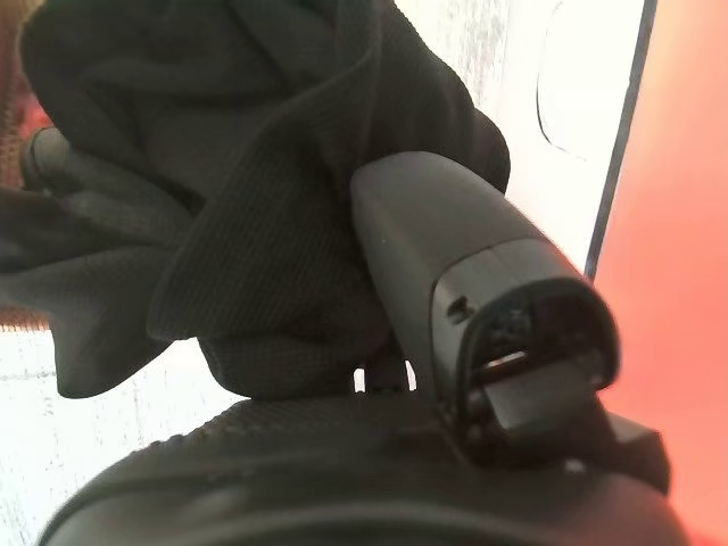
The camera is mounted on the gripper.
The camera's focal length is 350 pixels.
Q1. Report the depth value at pixel 87,449. Measure in millimetres.
A1. Around 715 mm

Q2. Would pixel 150,433 be more than 1000 mm from the camera in this shot?
A2. No

Q3. Quick sanity check: pixel 135,407 more than 1000 mm out from the camera?
A3. No

